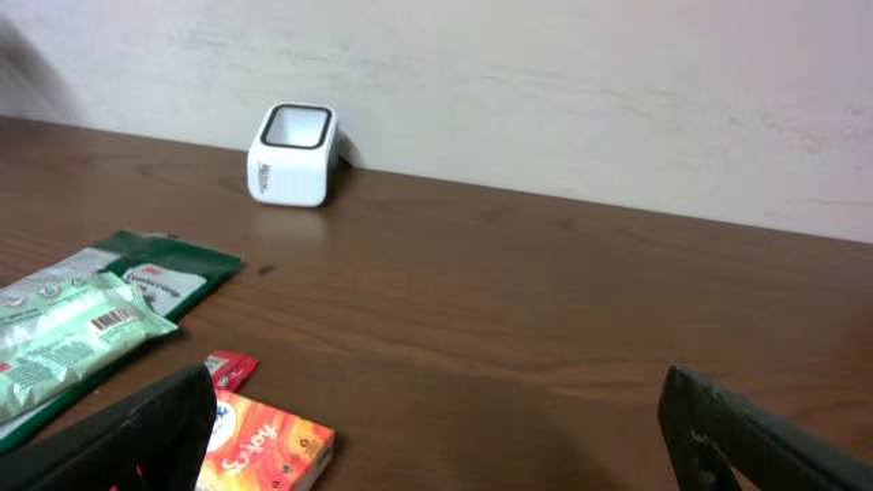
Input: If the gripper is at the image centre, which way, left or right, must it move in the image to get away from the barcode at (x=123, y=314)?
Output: right
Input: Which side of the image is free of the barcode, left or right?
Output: right
